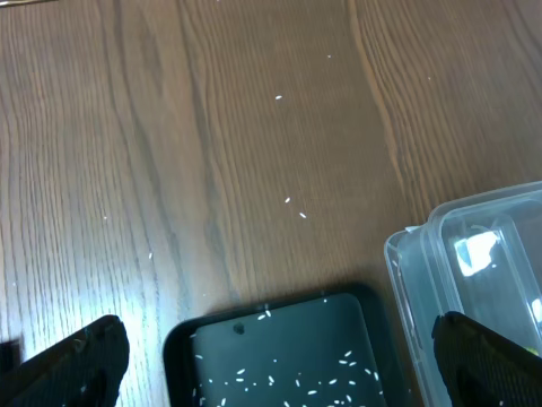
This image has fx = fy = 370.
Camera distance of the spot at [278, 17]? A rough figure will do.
41cm, roughly.
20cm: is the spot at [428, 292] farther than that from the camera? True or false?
true
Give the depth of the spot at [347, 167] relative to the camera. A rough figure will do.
Approximately 37cm.
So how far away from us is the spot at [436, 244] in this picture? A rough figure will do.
Roughly 26cm from the viewpoint.
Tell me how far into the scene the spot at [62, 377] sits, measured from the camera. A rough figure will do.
I'd say 7cm.
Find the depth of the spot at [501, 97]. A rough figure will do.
The depth is 40cm.
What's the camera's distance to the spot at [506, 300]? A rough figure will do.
Maybe 34cm.
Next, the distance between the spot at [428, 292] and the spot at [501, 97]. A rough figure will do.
Approximately 24cm.
